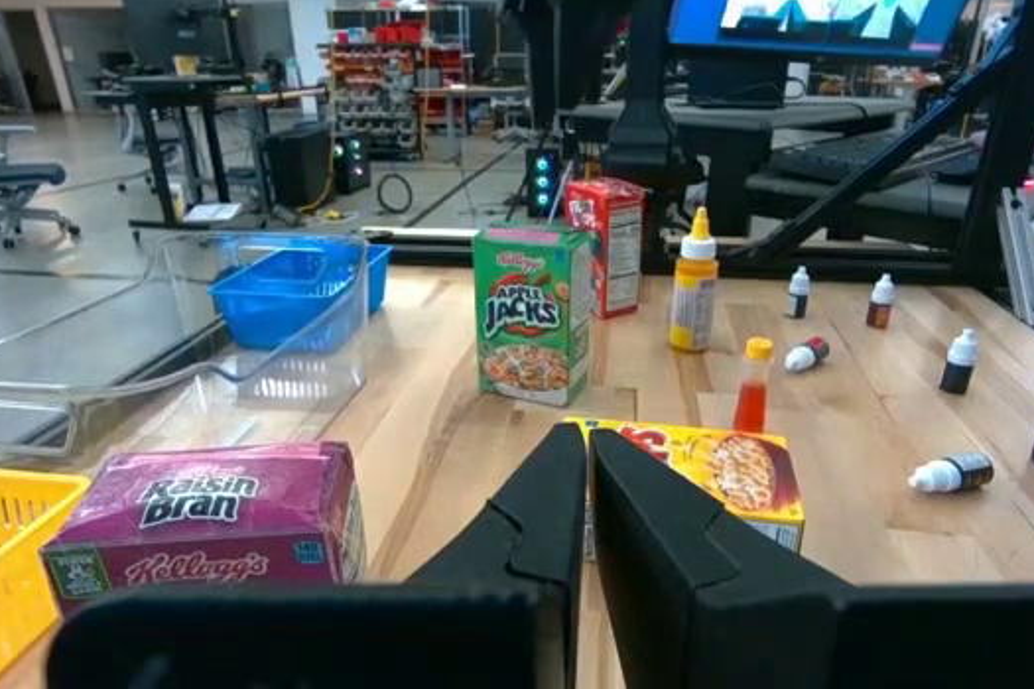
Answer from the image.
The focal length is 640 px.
What's the depth to the green box at pixel (532, 258)? Report lengths in inches. Just the number.
Answer: 17.8
What's the biggest dimension of the green box at pixel (532, 258)? Report lengths in inches. Just the number.
Answer: 5.3
Give the depth of the pink Raisin Bran mini box at pixel (239, 514) relative to the camera. Report lengths in inches. Just the number.
Answer: 7.0
To grasp the green box at pixel (532, 258), what opening width is needed? Report lengths in inches. Just the number.
Answer: 3.4
